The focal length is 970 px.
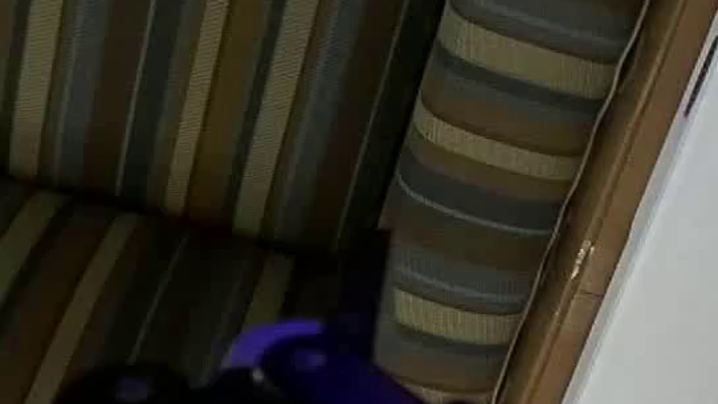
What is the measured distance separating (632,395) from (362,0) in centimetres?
41.2

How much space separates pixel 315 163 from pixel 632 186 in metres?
0.360

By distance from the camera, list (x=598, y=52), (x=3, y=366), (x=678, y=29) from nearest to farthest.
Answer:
(x=678, y=29)
(x=598, y=52)
(x=3, y=366)

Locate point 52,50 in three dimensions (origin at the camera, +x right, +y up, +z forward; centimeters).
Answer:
(-27.3, 13.8, 91.7)

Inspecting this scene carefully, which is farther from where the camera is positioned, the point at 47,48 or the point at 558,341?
the point at 47,48

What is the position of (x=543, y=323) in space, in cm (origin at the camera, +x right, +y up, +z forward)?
(14.2, -9.3, 73.6)

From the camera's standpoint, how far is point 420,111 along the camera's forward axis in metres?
0.721

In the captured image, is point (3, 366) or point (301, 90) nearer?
point (3, 366)

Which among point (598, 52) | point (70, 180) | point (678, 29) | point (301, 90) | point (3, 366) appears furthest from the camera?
point (70, 180)

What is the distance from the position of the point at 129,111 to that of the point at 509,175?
1.339 feet

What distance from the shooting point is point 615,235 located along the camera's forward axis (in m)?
0.673

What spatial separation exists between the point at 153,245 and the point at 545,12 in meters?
0.448

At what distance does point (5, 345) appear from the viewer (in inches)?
32.62

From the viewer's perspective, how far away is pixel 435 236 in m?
0.710

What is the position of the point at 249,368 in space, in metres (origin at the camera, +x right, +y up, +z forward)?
(-0.013, -0.020, 0.123)

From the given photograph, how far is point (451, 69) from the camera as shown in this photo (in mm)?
688

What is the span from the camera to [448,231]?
704mm

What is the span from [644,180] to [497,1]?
0.160 m

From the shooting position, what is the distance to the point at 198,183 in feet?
3.134

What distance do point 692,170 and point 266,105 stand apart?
0.429 m

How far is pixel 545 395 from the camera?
2.405ft

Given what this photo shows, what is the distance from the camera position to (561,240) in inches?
28.66

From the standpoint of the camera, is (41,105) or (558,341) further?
(41,105)
